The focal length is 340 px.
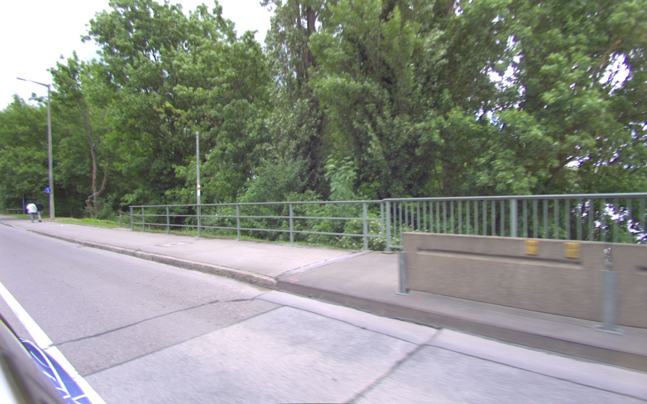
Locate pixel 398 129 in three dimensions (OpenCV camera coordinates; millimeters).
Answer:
(2444, -2128, 10332)

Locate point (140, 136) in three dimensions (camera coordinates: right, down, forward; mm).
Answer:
(-12679, -4435, 23966)

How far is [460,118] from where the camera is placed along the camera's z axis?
9603 millimetres

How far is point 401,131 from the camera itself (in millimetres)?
10195

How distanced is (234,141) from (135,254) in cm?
884

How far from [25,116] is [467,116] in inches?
1569

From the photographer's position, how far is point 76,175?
106 feet

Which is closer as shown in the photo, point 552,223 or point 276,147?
point 552,223

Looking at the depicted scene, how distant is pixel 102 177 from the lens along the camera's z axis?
3321 centimetres

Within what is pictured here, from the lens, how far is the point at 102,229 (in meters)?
17.7

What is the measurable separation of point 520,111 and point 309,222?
23.2 ft

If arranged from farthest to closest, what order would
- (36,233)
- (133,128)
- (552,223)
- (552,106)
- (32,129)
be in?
(32,129) → (133,128) → (36,233) → (552,223) → (552,106)

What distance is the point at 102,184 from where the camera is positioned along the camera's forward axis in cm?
3079

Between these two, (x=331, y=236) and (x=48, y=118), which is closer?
(x=331, y=236)

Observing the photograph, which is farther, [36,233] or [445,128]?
[36,233]

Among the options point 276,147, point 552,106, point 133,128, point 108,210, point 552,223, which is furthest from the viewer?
point 108,210

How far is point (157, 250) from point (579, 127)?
12.1 m

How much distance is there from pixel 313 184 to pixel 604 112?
1036 cm

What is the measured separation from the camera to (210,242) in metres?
10.4

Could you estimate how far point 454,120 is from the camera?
32.3 ft

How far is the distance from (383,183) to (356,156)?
136 cm

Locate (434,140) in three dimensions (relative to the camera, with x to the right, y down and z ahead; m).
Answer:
(3.41, -1.73, 9.84)

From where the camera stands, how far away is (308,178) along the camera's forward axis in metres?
15.8
